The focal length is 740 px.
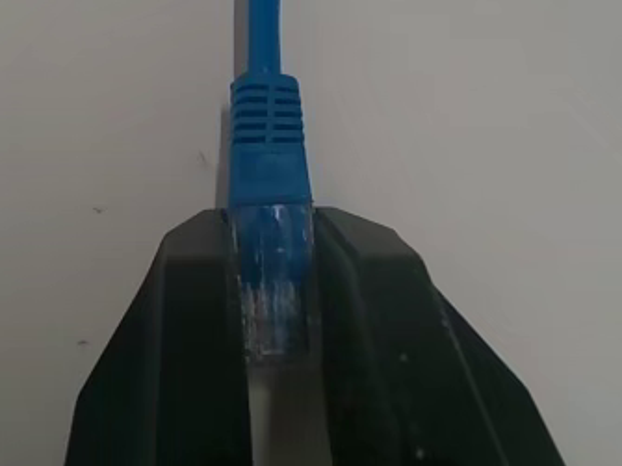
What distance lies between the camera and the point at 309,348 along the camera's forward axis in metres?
0.092

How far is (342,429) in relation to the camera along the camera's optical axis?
3.06 inches

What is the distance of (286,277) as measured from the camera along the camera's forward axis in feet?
0.304

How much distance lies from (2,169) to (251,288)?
4.2 centimetres

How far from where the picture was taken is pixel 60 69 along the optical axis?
0.110m

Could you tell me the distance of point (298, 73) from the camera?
0.112 meters

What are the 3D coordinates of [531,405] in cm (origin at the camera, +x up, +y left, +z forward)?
(-1.5, -1.9, 7.0)

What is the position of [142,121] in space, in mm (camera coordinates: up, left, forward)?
(17, 25, 107)

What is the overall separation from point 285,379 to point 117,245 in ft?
0.095

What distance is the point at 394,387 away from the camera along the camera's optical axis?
67 millimetres

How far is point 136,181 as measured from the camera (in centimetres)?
10.4

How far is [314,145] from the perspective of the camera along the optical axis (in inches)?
4.25

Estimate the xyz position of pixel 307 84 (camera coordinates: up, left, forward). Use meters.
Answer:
(0.023, 0.001, 0.112)

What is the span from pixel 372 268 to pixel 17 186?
0.182ft

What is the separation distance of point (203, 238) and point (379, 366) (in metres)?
0.026

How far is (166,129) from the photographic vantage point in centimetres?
10.7
